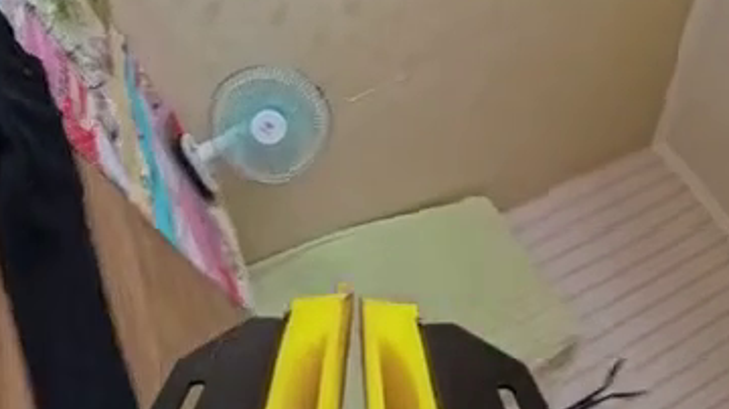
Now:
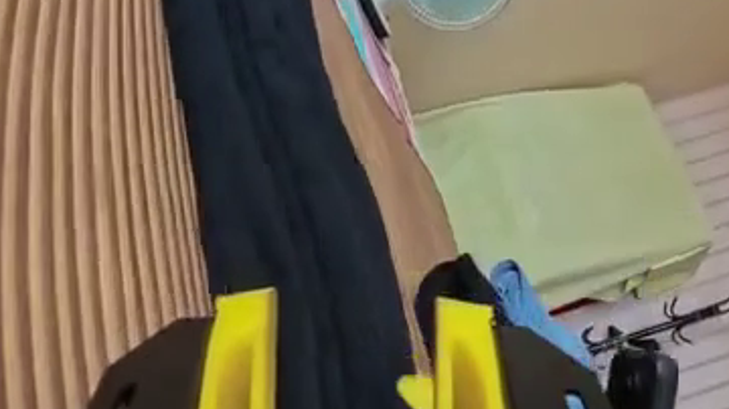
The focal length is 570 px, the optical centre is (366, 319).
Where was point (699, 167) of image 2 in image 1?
[556, 264]
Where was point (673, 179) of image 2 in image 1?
[526, 283]
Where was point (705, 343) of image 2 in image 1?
out of view
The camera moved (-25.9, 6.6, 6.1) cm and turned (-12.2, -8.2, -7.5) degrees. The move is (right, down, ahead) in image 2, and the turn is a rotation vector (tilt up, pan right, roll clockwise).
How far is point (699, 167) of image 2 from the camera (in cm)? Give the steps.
Match in image 1: (556, 264)
Lens distortion: too large to triangulate
Estimated depth ≈ 290.1 cm
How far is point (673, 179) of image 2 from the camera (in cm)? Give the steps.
Match in image 1: (526, 283)
Lens distortion: too large to triangulate
Estimated depth ≈ 256.3 cm
